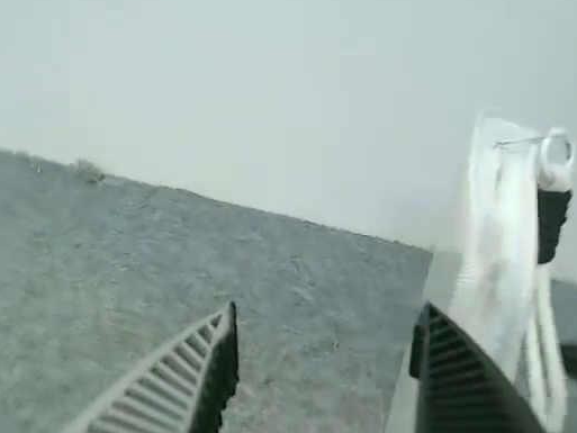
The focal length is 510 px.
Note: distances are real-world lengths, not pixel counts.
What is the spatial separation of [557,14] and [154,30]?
1.054ft

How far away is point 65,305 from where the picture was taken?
1.090 ft

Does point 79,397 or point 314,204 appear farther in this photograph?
point 314,204

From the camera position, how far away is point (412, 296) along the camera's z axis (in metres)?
0.40

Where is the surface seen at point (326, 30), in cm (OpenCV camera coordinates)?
(3.1, -15.2, 42.4)

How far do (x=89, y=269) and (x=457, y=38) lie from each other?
1.107 ft

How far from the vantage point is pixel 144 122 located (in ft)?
1.57

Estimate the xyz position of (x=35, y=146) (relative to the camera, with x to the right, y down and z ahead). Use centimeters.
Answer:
(-24.4, -6.7, 49.4)

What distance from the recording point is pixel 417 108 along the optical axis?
453 mm

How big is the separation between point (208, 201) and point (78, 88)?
6.20 inches

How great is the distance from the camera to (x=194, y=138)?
482 mm

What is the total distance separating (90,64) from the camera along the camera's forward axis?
454mm

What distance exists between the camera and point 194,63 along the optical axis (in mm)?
446

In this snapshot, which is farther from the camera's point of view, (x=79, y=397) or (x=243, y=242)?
(x=243, y=242)

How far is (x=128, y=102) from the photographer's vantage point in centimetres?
47.1

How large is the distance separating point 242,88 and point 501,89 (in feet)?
0.73

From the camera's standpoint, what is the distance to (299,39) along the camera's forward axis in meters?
0.43

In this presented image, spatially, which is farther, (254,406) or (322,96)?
(322,96)

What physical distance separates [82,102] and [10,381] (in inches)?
10.96

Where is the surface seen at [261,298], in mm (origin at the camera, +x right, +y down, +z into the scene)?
(-20, 60, 368)

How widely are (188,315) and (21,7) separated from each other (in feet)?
0.98
